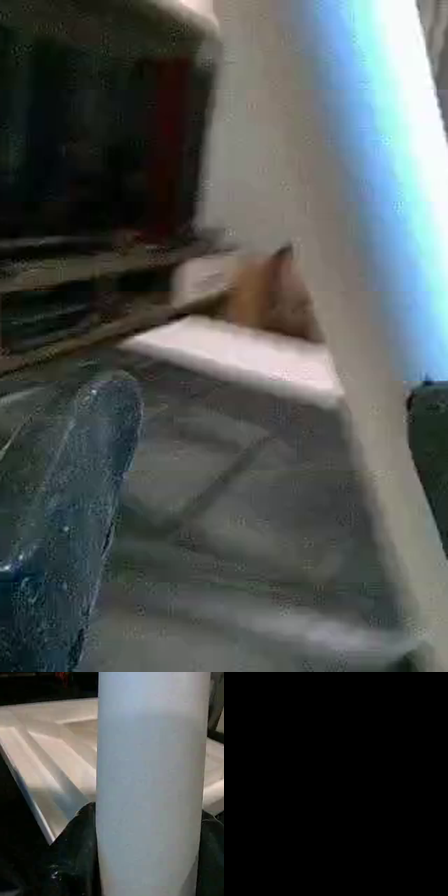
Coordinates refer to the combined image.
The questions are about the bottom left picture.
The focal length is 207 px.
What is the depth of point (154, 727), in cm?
6.9
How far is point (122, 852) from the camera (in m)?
0.076
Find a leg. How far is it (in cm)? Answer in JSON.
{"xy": [149, 794], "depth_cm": 7.0}
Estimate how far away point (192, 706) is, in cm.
7.1
